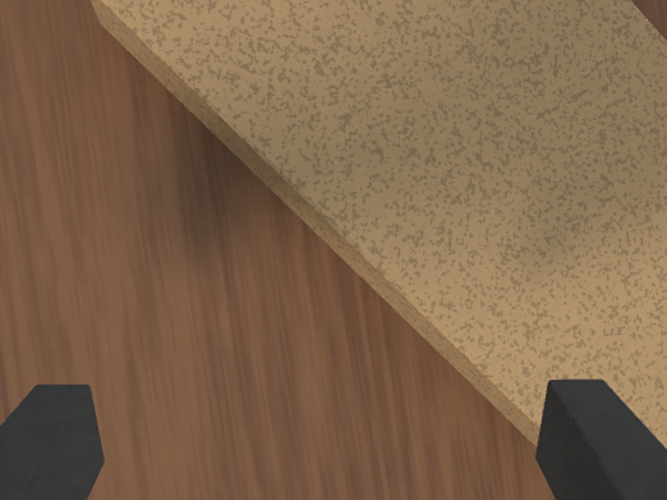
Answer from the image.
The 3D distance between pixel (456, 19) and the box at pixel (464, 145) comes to three centimetres.
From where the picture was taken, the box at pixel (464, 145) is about fourteen centimetres away.
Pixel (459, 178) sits fourteen centimetres from the camera.
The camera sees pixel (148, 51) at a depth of thirteen centimetres.
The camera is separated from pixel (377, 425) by seventeen centimetres.
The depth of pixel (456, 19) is fourteen centimetres.
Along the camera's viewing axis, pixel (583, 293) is fifteen centimetres out.
